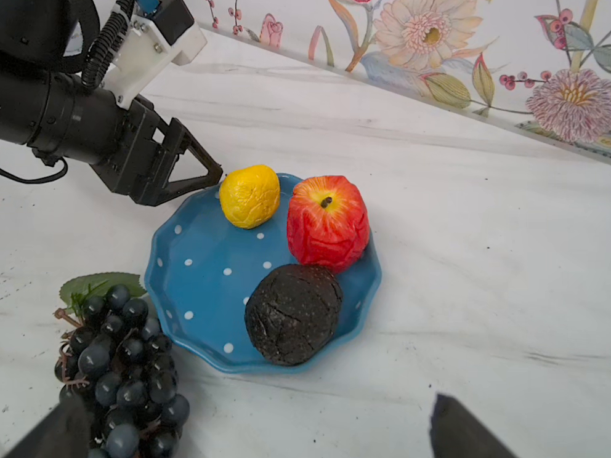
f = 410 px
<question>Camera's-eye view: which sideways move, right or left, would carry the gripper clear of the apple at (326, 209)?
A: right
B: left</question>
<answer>B</answer>
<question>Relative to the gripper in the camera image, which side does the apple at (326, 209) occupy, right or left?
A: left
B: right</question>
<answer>B</answer>
